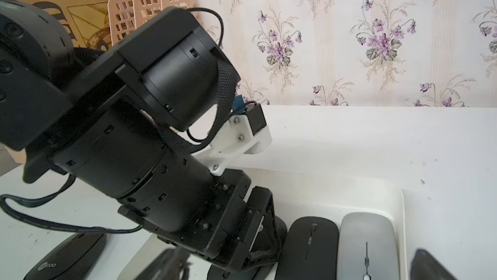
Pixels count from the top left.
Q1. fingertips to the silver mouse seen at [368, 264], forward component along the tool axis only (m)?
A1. 0.110 m.

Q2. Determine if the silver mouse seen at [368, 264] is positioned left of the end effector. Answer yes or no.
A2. No.

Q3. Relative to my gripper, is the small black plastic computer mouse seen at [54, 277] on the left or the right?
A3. Left.

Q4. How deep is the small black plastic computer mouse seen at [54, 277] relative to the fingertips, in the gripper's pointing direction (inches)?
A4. 4.9 in.

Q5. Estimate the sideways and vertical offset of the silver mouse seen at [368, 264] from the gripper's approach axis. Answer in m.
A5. Right: 0.075 m and down: 0.154 m.

